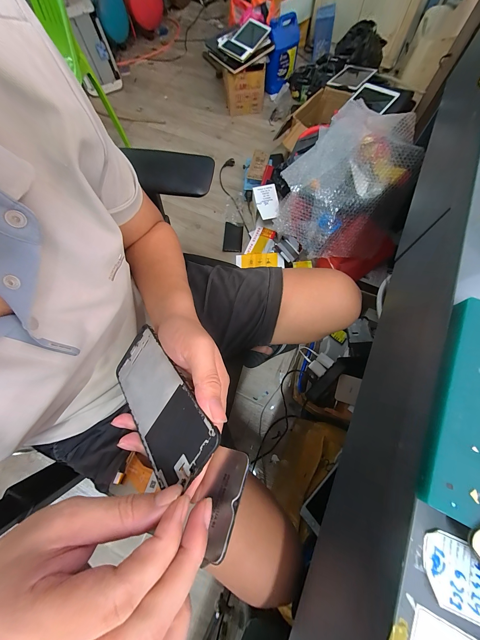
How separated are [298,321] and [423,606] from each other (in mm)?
315

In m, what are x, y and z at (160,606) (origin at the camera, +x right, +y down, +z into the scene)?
(-0.040, 0.144, 0.118)

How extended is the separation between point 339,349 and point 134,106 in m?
1.848

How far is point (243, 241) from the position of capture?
111.9 centimetres

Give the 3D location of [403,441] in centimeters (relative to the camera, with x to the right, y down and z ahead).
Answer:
(36.9, 27.5, 53.0)

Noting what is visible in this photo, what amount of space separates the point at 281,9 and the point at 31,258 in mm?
2075

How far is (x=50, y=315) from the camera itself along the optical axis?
0.238 metres

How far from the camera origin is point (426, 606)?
148mm

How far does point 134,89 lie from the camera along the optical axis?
1554 mm

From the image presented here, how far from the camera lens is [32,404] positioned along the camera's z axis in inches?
9.48

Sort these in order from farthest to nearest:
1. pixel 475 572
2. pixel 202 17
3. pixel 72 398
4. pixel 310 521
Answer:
pixel 202 17 → pixel 310 521 → pixel 72 398 → pixel 475 572

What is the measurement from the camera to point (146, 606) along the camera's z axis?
4.60 inches

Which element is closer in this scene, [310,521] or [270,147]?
[310,521]

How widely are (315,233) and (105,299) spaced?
680 millimetres

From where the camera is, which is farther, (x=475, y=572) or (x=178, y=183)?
(x=178, y=183)

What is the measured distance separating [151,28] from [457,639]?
2.864 meters

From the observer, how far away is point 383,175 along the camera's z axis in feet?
2.256

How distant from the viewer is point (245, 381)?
908 millimetres

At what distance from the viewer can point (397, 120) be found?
0.742m

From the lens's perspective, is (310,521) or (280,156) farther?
(280,156)

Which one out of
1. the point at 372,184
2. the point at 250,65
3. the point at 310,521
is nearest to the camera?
the point at 310,521

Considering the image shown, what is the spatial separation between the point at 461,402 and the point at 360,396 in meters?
0.520

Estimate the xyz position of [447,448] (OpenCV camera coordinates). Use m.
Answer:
(0.144, 0.089, 0.163)
